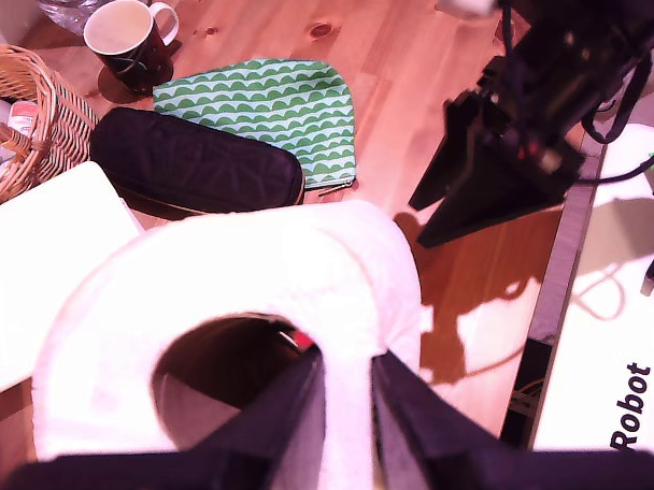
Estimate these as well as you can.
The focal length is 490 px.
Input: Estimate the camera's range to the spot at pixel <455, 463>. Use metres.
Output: 0.062
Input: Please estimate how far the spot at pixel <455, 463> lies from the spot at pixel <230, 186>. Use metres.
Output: 0.468
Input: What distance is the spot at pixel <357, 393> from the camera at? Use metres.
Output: 0.111
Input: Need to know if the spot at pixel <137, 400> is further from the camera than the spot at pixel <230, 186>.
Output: No.
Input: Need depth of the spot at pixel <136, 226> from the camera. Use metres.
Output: 0.470
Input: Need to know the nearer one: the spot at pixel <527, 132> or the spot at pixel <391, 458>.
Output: spot at pixel <391, 458>
